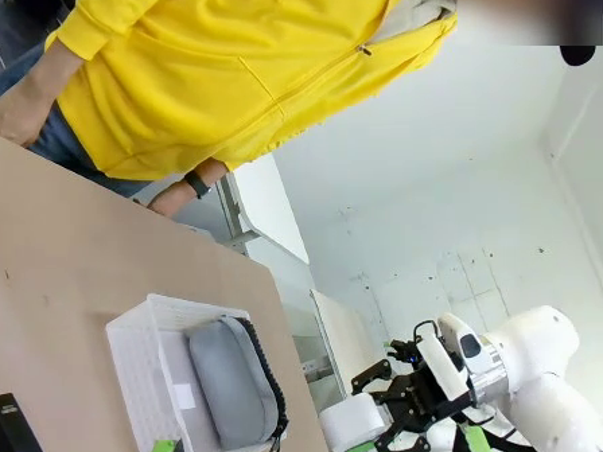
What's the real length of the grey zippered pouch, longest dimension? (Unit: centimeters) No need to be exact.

The estimate for the length of the grey zippered pouch is 19 cm.

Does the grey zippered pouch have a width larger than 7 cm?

Yes

